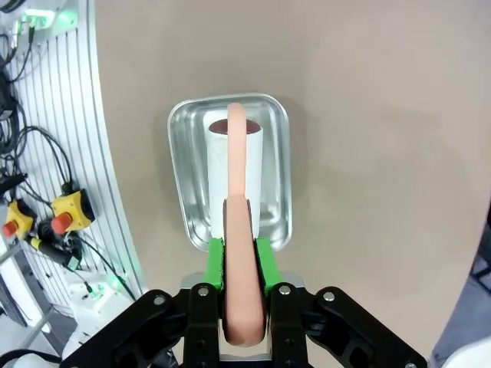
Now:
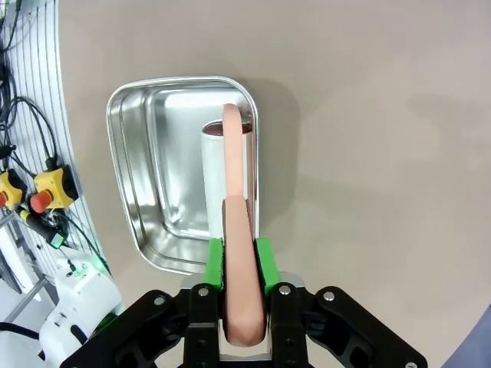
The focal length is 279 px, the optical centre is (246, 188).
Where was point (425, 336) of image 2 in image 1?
[424, 295]
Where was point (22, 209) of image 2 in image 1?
[32, 238]
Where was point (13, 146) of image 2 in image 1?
[25, 175]
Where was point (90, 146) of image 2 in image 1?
[132, 160]
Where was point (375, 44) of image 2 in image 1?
[356, 68]
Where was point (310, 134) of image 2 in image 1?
[316, 135]
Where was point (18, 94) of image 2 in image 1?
[29, 124]
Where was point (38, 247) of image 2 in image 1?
[47, 276]
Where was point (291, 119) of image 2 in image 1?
[301, 126]
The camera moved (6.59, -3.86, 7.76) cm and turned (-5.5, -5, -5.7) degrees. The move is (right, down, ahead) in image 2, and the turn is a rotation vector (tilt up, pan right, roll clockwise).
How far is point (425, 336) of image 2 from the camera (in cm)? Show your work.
Same point in image 1: (424, 295)
Lens distortion: too large to triangulate
Depth by eye: about 32.6 cm
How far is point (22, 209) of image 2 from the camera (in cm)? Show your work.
Same point in image 1: (32, 238)
Lens distortion: too large to triangulate
Depth by eye: about 58.7 cm
